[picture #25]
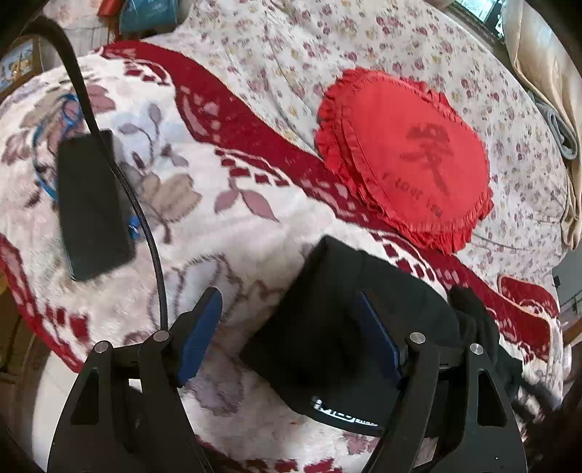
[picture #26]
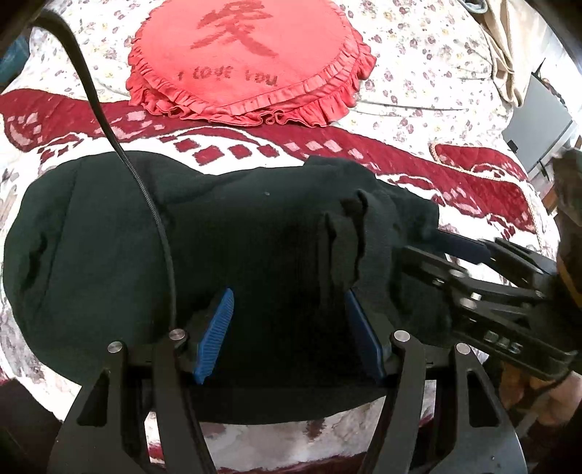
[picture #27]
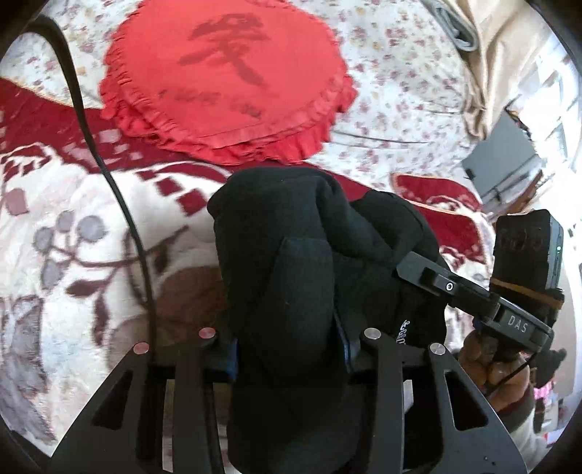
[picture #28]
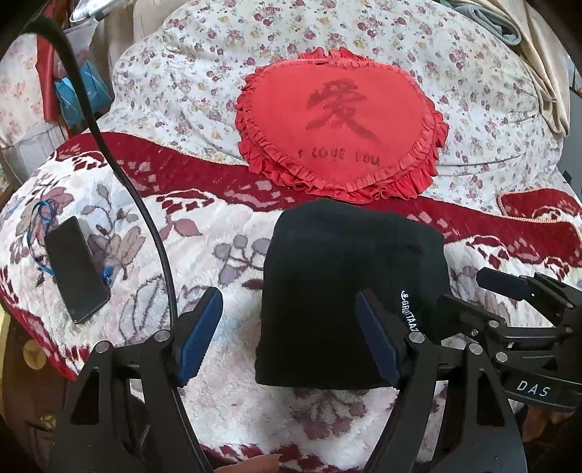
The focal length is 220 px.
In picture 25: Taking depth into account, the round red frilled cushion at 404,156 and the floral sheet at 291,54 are 34.6 cm apart.
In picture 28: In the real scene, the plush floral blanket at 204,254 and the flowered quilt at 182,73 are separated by 53.3 cm, point to point.
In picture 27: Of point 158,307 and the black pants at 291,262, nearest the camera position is the black pants at 291,262.
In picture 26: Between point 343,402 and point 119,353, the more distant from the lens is point 343,402.
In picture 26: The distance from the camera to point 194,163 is 18.9 cm.
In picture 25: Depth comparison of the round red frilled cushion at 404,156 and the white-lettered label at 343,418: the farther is the round red frilled cushion.
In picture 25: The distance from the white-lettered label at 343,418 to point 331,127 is 42.6 cm.
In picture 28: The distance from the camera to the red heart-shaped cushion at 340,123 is 32.6 cm.
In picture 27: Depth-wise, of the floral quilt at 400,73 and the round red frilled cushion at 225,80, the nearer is the round red frilled cushion.
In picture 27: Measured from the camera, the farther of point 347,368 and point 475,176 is point 475,176.
